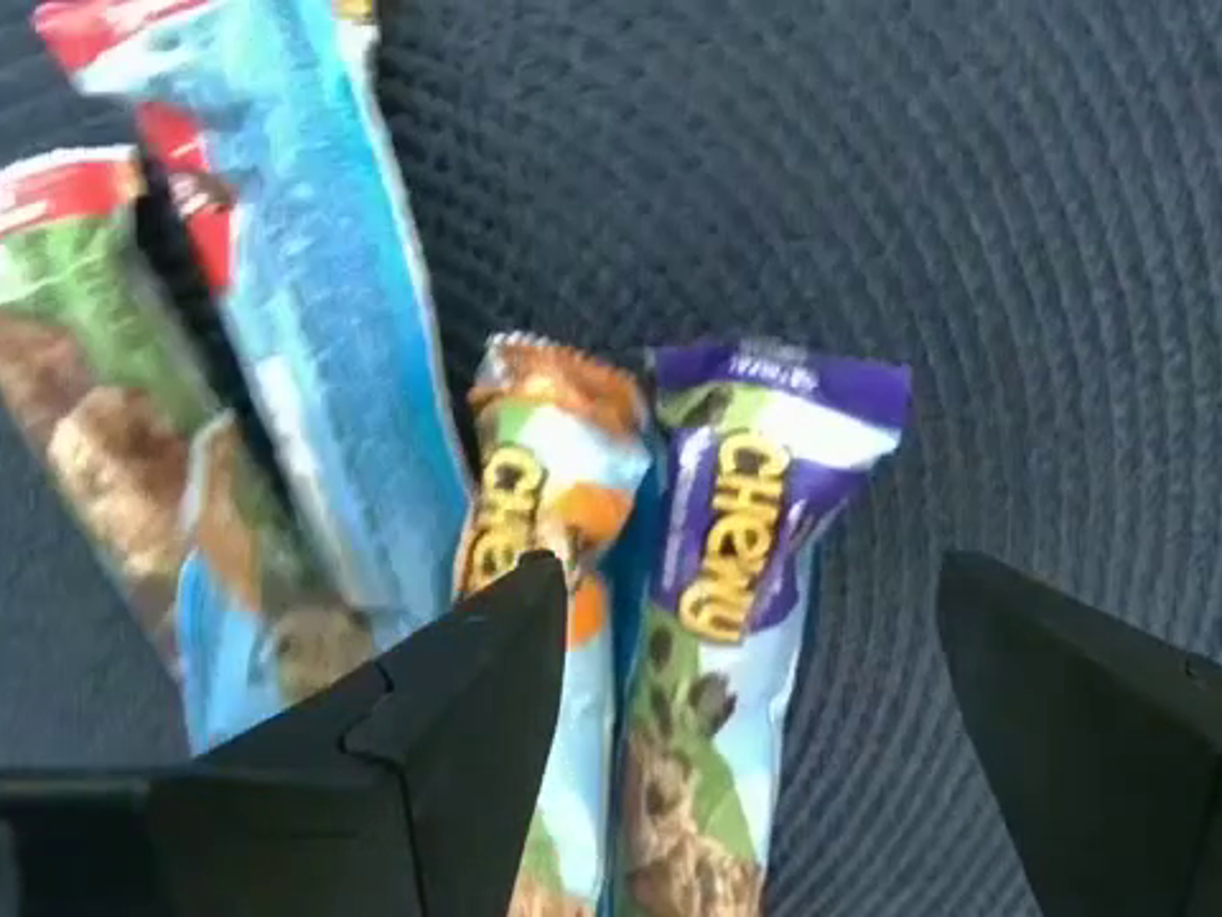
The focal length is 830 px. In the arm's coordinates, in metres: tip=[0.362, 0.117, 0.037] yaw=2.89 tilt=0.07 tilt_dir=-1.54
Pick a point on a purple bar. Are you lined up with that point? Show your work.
Purple bar: at (744, 551)
Where the gripper would land: (764, 541)
Gap right in the image: about -0.004 m
Gap up in the image: about -0.002 m
Image right, in the arm's axes = (cos(yaw), sin(yaw)) = (cos(2.89), sin(2.89)) = (-0.969, 0.249)
Image up, in the arm's axes = (-sin(yaw), cos(yaw)) = (-0.249, -0.969)
Move = gap right * image right + gap up * image up = -0.004 * (-0.969, 0.249) + (-0.002) * (-0.249, -0.969) = (0.004, 0.001) m
Target = tip + move = (0.362, 0.117) + (0.004, 0.001) = (0.366, 0.118) m
Distance to move = sqrt(0.004^2 + 0.001^2) = 0.004 m
Lined up (within 0.02 m)? 0.004 < 0.02, so yes
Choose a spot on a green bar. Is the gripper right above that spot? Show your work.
Green bar: at (90, 419)
Where the gripper would land: (764, 541)
Gap right in the image: about -0.100 m
Gap up in the image: about 0.019 m
Image right, in the arm's axes = (cos(yaw), sin(yaw)) = (cos(2.89), sin(2.89)) = (-0.969, 0.249)
Image up, in the arm's axes = (-sin(yaw), cos(yaw)) = (-0.249, -0.969)
Move = gap right * image right + gap up * image up = -0.100 * (-0.969, 0.249) + 0.019 * (-0.249, -0.969) = (0.092, -0.043) m
Target = tip + move = (0.362, 0.117) + (0.092, -0.043) = (0.454, 0.074) m
Distance to move = sqrt(0.092^2 + (-0.043)^2) = 0.102 m
Lined up (within 0.02 m)? 0.102 >= 0.02, so no
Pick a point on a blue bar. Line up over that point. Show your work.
Blue bar: at (311, 281)
Where the gripper would land: (764, 541)
Gap right in the image: about -0.065 m
Gap up in the image: about 0.038 m
Image right, in the arm's axes = (cos(yaw), sin(yaw)) = (cos(2.89), sin(2.89)) = (-0.969, 0.249)
Image up, in the arm's axes = (-sin(yaw), cos(yaw)) = (-0.249, -0.969)
Move = gap right * image right + gap up * image up = -0.065 * (-0.969, 0.249) + 0.038 * (-0.249, -0.969) = (0.054, -0.053) m
Target = tip + move = (0.362, 0.117) + (0.054, -0.053) = (0.416, 0.064) m
Distance to move = sqrt(0.054^2 + (-0.053)^2) = 0.076 m
Already lined up (within 0.02 m)? 0.076 >= 0.02, so no
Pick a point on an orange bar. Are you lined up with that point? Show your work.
Orange bar: at (551, 497)
Where the gripper would land: (764, 541)
Gap right in the image: about -0.032 m
Gap up in the image: about 0.008 m
Image right, in the arm's axes = (cos(yaw), sin(yaw)) = (cos(2.89), sin(2.89)) = (-0.969, 0.249)
Image up, in the arm's axes = (-sin(yaw), cos(yaw)) = (-0.249, -0.969)
Move = gap right * image right + gap up * image up = -0.032 * (-0.969, 0.249) + 0.008 * (-0.249, -0.969) = (0.029, -0.016) m
Target = tip + move = (0.362, 0.117) + (0.029, -0.016) = (0.391, 0.101) m
Distance to move = sqrt(0.029^2 + (-0.016)^2) = 0.033 m
Lined up (within 0.02 m)? 0.033 >= 0.02, so no
